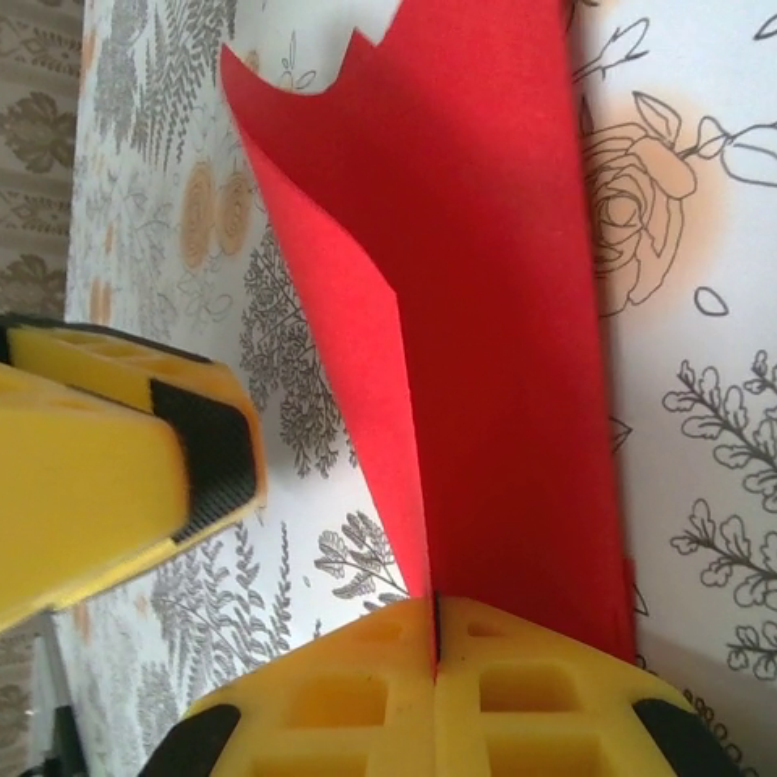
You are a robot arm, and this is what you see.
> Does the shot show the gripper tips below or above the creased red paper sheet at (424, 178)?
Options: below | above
below
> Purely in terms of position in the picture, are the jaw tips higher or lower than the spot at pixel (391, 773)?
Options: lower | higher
higher
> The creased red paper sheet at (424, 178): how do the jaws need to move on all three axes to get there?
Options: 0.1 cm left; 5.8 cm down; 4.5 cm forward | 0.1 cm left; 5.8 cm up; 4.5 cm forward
0.1 cm left; 5.8 cm up; 4.5 cm forward
